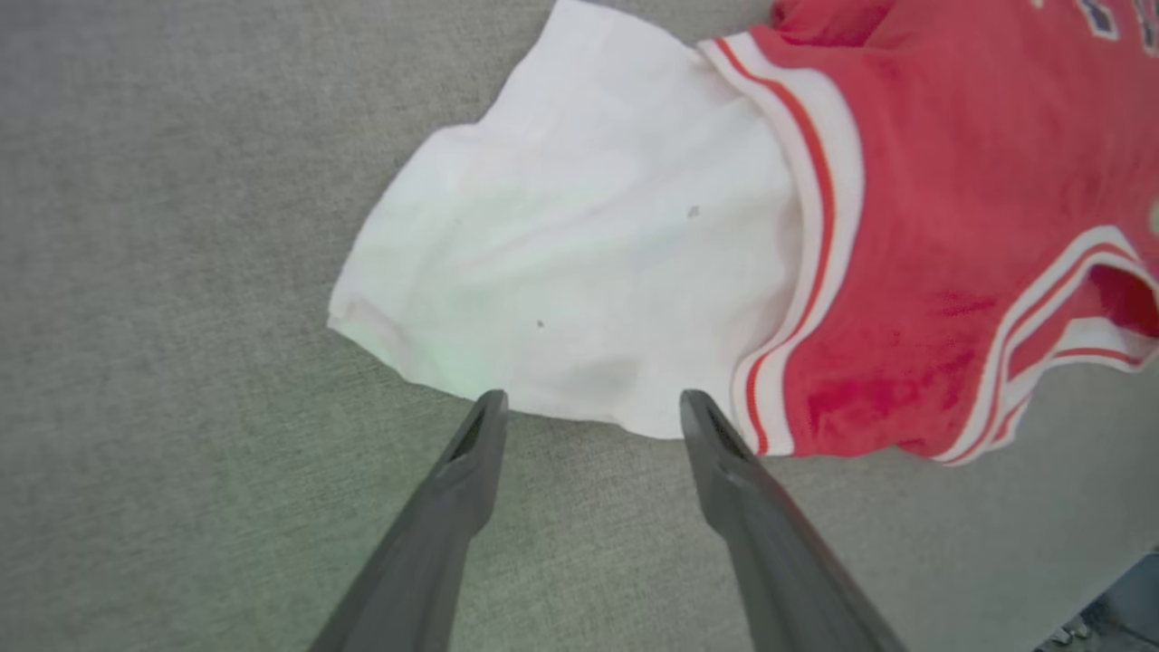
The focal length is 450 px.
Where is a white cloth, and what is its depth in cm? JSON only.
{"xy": [569, 273], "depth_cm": 11.3}
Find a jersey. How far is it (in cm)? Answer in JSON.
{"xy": [960, 111], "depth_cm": 10.6}
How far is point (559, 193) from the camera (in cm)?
11.4
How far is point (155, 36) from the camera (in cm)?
12.0
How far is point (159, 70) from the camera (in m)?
0.118
